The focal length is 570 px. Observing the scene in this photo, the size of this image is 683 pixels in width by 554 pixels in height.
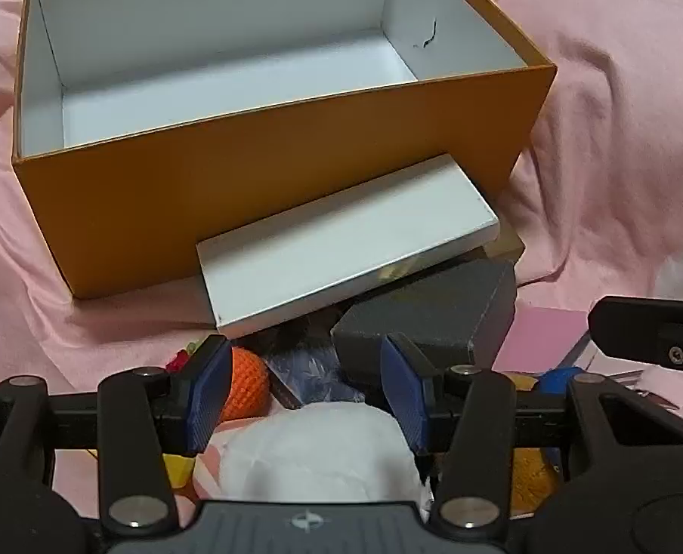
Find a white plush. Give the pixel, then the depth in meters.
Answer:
[320, 455], 0.209 meters

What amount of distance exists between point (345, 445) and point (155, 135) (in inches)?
6.11

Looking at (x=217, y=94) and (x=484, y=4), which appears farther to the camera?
(x=217, y=94)

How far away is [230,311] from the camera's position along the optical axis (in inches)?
10.84

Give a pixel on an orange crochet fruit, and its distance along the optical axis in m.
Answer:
(247, 380), 0.275 m

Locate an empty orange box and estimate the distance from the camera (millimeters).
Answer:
(273, 177), 286 millimeters

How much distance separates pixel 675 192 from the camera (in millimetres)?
300

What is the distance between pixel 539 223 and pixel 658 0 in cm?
19.4

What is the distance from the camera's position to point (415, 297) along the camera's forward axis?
282 mm

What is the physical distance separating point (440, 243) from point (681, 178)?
0.536ft

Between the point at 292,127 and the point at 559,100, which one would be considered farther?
the point at 559,100

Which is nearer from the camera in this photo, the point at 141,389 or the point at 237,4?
the point at 141,389

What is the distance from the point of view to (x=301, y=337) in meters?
0.306

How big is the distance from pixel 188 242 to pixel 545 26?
29.9cm

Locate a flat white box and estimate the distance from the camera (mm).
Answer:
(343, 244), 291 mm

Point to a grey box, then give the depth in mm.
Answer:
(424, 312), 268 mm

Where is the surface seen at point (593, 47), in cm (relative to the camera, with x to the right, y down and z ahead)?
(17.5, -15.1, 33.4)

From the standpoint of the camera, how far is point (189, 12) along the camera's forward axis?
0.402m

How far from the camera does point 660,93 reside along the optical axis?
29.8 centimetres

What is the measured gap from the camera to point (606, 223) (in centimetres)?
34.9

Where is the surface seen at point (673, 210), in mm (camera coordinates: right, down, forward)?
(208, -35, 305)

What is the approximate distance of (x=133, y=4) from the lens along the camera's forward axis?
374 millimetres
